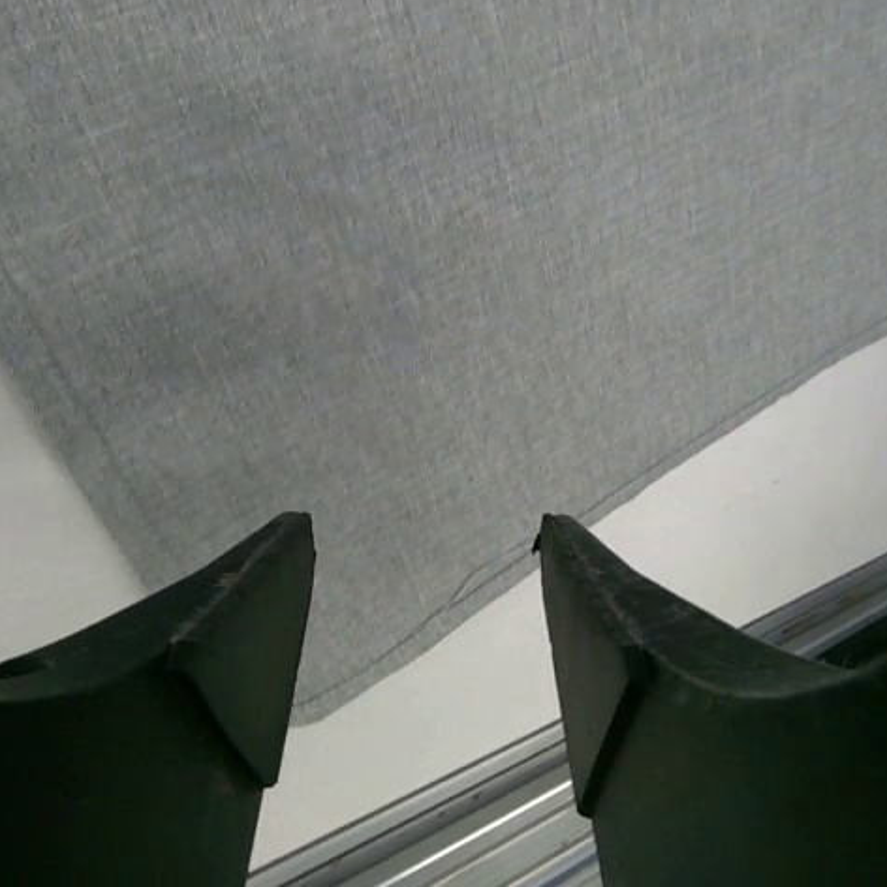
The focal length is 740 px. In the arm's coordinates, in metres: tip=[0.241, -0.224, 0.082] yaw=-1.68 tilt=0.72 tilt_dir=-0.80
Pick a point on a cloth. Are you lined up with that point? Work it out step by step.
Cloth: at (421, 265)
Where the gripper would land if it went straight down: (309, 426)
Gap right in the picture: about 0.036 m
Gap up in the picture: about 0.042 m
Picture right, in the arm's axes = (cos(yaw), sin(yaw)) = (cos(-1.68), sin(-1.68)) = (-0.109, -0.994)
Picture up, in the arm's axes = (-sin(yaw), cos(yaw)) = (0.994, -0.109)
Move = gap right * picture right + gap up * picture up = 0.036 * (-0.109, -0.994) + 0.042 * (0.994, -0.109) = (0.038, -0.040) m
Goal = tip + move = (0.241, -0.224) + (0.038, -0.040) = (0.279, -0.264) m
Distance to move = sqrt(0.038^2 + (-0.040)^2) = 0.055 m
Lined up (within 0.02 m)? 0.055 >= 0.02, so no
